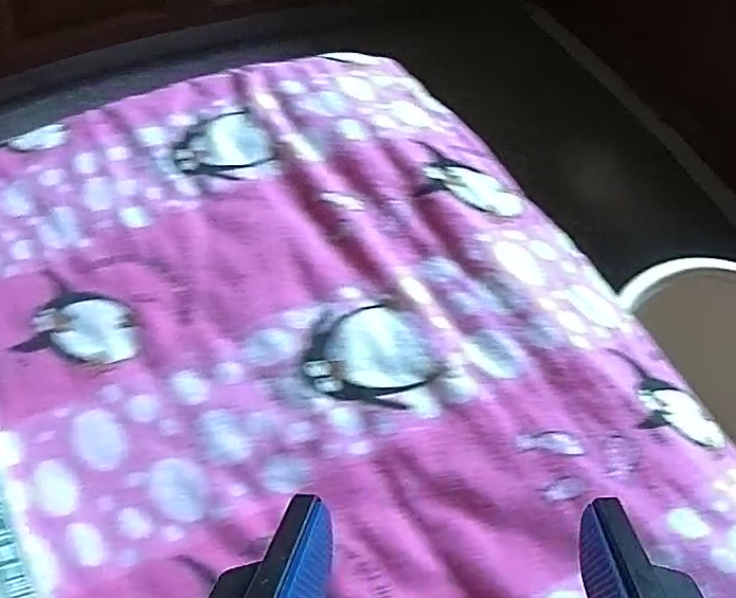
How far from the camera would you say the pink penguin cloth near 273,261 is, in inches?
10.7
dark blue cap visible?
no
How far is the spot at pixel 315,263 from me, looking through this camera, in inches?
10.7
